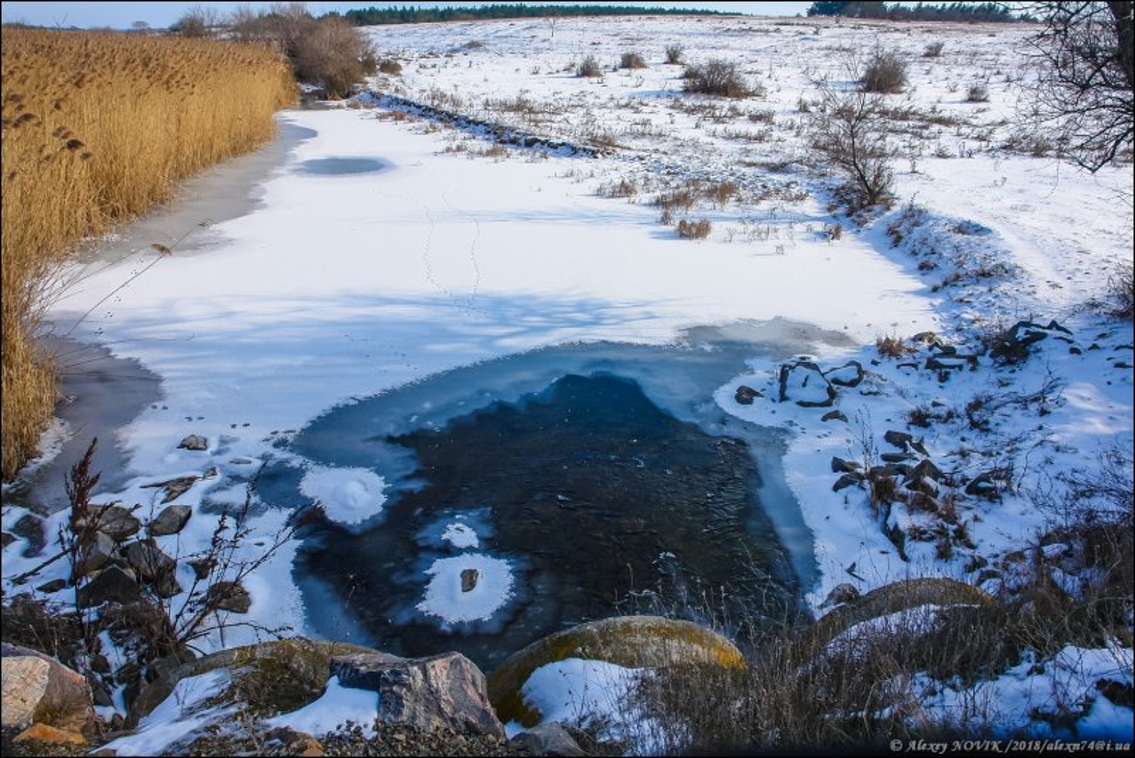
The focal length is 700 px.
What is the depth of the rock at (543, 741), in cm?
237.9
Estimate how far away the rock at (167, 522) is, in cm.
404.3
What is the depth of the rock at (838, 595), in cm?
395.3
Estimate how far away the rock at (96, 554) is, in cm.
353.5
